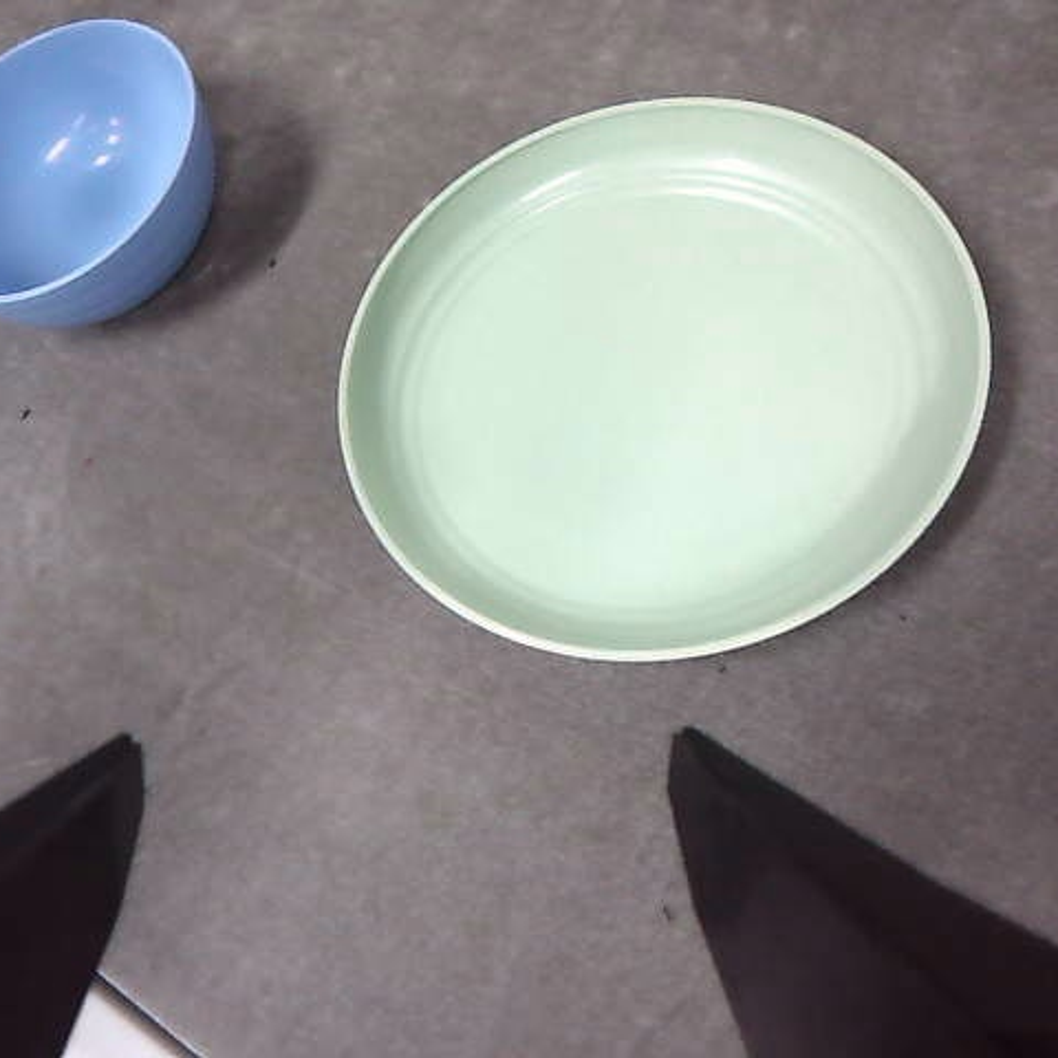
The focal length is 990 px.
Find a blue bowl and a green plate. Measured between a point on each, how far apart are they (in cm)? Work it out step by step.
Blue bowl: at (58, 186), depth ≈ 44.3 cm
Green plate: at (664, 380), depth ≈ 33.3 cm
Gap in the image plane ≈ 26.2 cm
Depth gap = 44.3 − 33.3 = 11.0 cm
Straight-line distance = √(gap in the image plane² + depth gap²) = √(26.2² + 11.0²) = 28.4 cm
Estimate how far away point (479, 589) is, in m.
0.318
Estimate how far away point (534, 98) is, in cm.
39.9
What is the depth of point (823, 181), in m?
0.328
